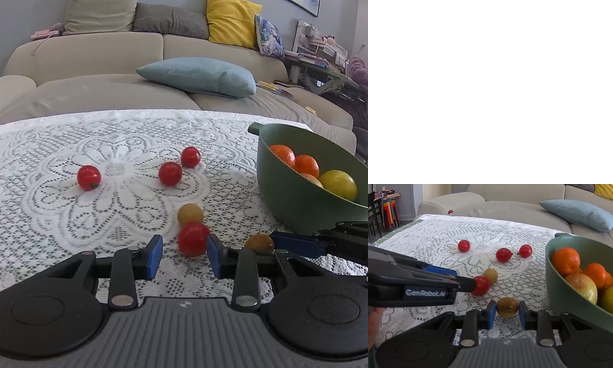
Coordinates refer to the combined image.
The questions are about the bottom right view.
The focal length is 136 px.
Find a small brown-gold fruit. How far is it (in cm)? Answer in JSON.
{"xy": [507, 307], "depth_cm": 14.1}
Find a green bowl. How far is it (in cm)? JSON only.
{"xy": [563, 300], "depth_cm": 12.6}
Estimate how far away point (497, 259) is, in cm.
28.2
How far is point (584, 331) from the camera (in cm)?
5.9
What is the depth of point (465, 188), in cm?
140.9
